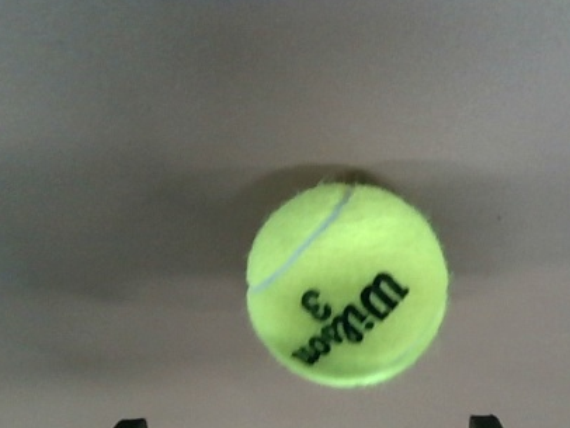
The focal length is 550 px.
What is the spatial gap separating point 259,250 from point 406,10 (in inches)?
3.43

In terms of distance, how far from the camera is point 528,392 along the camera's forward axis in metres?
0.249

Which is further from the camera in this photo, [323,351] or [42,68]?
[42,68]

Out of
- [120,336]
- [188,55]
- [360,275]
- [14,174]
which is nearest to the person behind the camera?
[360,275]

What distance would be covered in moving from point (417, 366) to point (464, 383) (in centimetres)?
2.6

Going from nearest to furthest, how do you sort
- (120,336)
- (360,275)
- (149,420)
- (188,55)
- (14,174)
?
1. (360,275)
2. (188,55)
3. (14,174)
4. (120,336)
5. (149,420)

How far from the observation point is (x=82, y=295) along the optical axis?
0.241 m

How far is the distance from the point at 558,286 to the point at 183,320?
161mm

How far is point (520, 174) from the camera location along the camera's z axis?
0.188 meters

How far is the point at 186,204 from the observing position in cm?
21.0

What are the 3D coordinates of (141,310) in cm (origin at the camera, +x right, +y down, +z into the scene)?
(-6.2, 4.2, 24.3)

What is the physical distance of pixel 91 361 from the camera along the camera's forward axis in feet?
0.865

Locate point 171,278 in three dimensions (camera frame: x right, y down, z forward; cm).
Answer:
(-4.6, 2.7, 23.1)

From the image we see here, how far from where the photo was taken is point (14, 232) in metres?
0.226

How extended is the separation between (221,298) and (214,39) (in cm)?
10.8

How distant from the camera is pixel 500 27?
0.533 ft

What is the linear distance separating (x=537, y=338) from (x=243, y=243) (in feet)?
0.446

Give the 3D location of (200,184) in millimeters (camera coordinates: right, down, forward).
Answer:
(-31, -11, 205)

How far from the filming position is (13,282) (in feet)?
0.789

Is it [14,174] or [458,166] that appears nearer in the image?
[458,166]

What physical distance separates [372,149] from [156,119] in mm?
75

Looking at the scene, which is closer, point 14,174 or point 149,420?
point 14,174

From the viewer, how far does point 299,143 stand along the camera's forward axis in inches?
7.55
